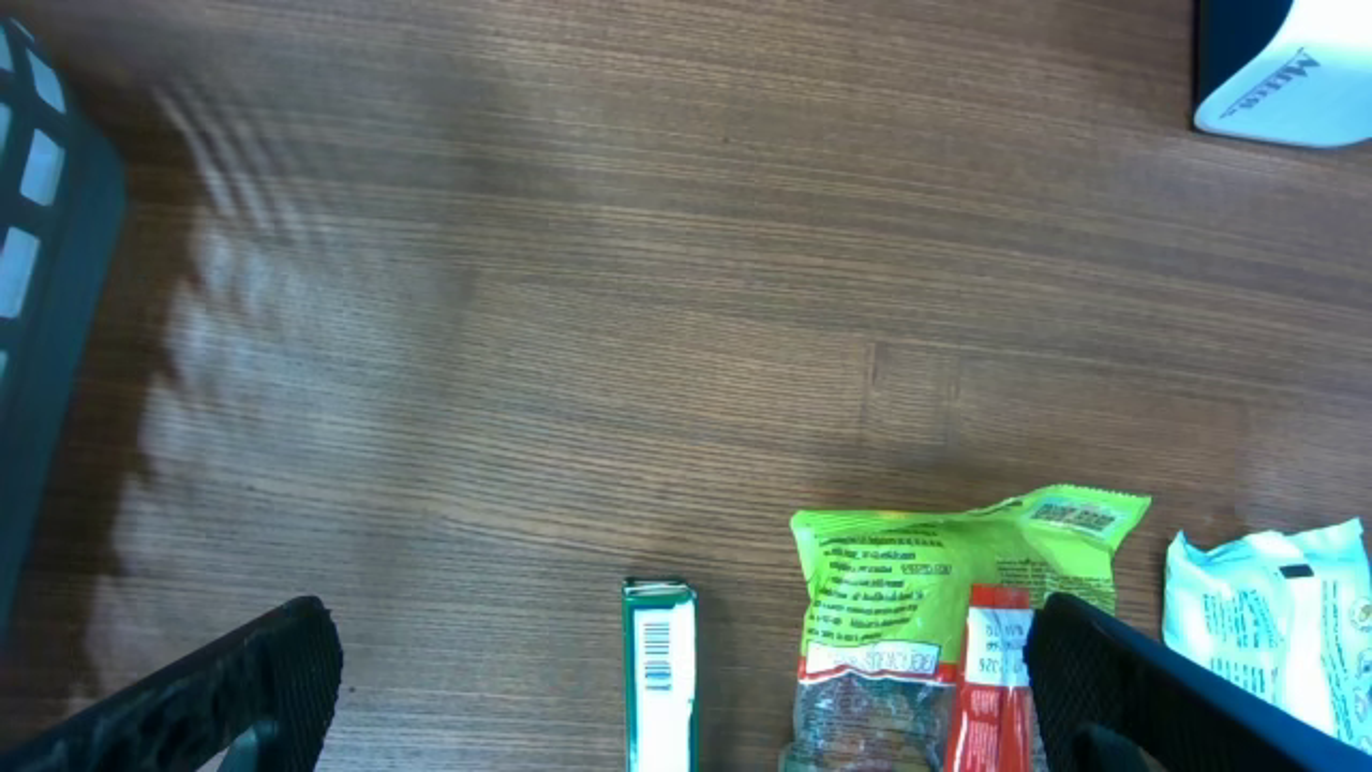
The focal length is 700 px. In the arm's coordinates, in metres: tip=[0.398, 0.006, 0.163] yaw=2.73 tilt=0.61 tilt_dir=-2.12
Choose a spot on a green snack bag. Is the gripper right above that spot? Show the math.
Green snack bag: pixel (892, 565)
Spot straight below the gripper: (641, 540)
Offset right in the picture ≈ 0.085 m
Offset up in the picture ≈ -0.005 m
Picture right, in the arm's axes = (cos(yaw), sin(yaw)) = (cos(2.73), sin(2.73)) = (-0.916, 0.400)
Picture up, in the arm's axes = (-sin(yaw), cos(yaw)) = (-0.400, -0.916)
Move = offset right · picture right + offset up · picture up = 0.085 · (-0.916, 0.400) + (-0.005) · (-0.400, -0.916) = (-0.076, 0.039) m
Target = tip + move = (0.398, 0.006) + (-0.076, 0.039) = (0.322, 0.045) m
Distance to move = √((-0.076)² + 0.039²) = 0.085 m
Lined up (within 0.02 m)? 0.085 ≥ 0.02, so no
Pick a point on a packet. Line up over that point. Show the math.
Packet: pixel (1270, 597)
Spot straight below the gripper: (641, 540)
Offset right in the picture ≈ 0.233 m
Offset up in the picture ≈ -0.018 m
Picture right, in the arm's axes = (cos(yaw), sin(yaw)) = (cos(2.73), sin(2.73)) = (-0.916, 0.400)
Picture up, in the arm's axes = (-sin(yaw), cos(yaw)) = (-0.400, -0.916)
Move = offset right · picture right + offset up · picture up = 0.233 · (-0.916, 0.400) + (-0.018) · (-0.400, -0.916) = (-0.206, 0.110) m
Target = tip + move = (0.398, 0.006) + (-0.206, 0.110) = (0.192, 0.116) m
Distance to move = √((-0.206)² + 0.110²) = 0.234 m
Already lined up (within 0.02 m)? 0.234 ≥ 0.02, so no
